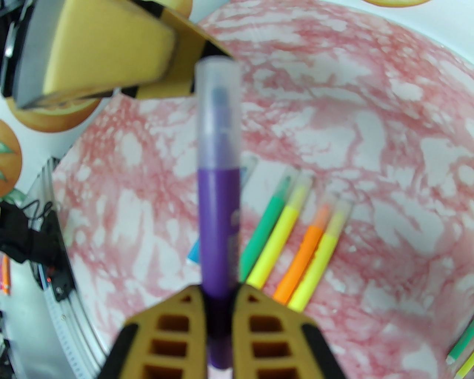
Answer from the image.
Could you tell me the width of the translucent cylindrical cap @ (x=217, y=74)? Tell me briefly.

Looks like 13 mm.

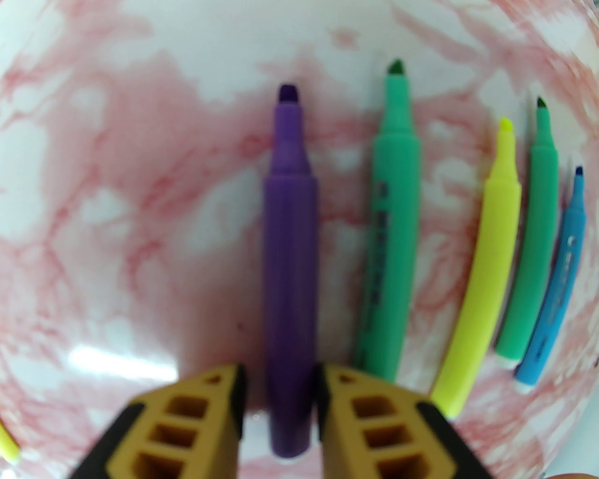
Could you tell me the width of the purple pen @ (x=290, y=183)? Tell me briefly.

Looks like 14 mm.

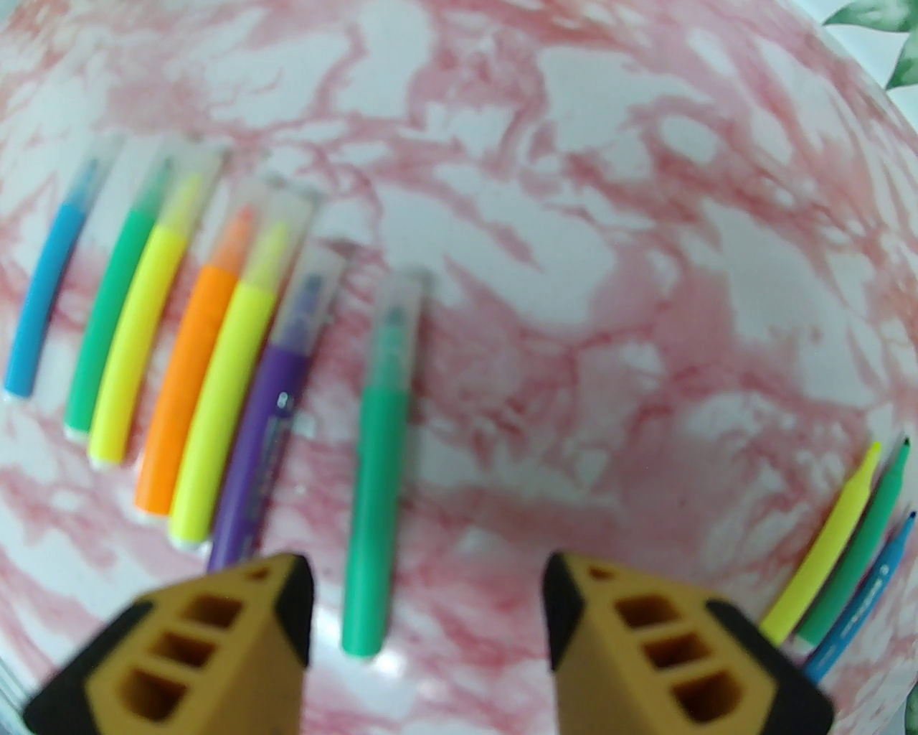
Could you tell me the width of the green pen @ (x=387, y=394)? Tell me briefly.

Looks like 13 mm.

